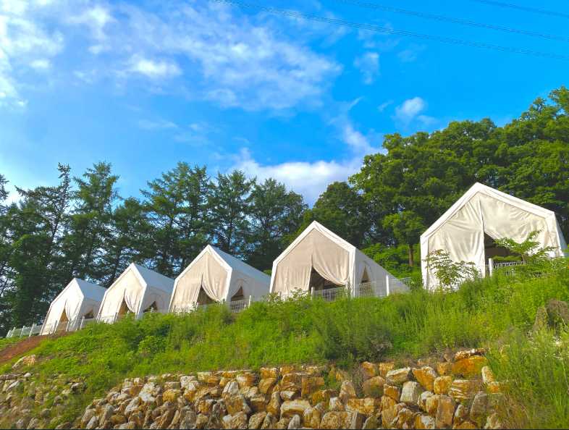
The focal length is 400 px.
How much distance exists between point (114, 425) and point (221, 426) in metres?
2.77

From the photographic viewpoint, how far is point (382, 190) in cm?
2872

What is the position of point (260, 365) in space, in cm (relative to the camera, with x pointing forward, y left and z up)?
(845, 50, -322)

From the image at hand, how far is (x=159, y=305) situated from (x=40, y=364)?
27.6 ft

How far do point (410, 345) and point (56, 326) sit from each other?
62.5ft

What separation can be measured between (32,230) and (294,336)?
1319 inches

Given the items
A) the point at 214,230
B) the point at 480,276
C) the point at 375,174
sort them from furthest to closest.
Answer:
the point at 214,230 → the point at 375,174 → the point at 480,276

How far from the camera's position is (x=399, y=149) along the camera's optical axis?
29.0 metres

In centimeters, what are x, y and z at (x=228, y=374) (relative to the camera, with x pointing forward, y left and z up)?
(841, 119, -339)

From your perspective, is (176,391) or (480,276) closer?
(176,391)

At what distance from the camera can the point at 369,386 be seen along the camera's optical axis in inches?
255

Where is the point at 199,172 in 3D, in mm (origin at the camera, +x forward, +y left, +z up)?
(41125, 8843, 4403)

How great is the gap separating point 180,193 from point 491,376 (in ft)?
119

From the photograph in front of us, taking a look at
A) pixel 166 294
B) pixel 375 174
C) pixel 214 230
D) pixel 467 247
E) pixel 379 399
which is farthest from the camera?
pixel 214 230

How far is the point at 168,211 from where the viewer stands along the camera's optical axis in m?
37.8

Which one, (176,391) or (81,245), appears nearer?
(176,391)

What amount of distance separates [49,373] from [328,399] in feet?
31.4

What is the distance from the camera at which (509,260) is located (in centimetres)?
1502

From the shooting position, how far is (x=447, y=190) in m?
27.0

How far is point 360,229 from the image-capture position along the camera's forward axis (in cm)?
3366

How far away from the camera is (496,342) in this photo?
622 cm

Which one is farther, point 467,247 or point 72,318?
point 72,318

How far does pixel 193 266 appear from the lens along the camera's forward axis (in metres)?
19.2
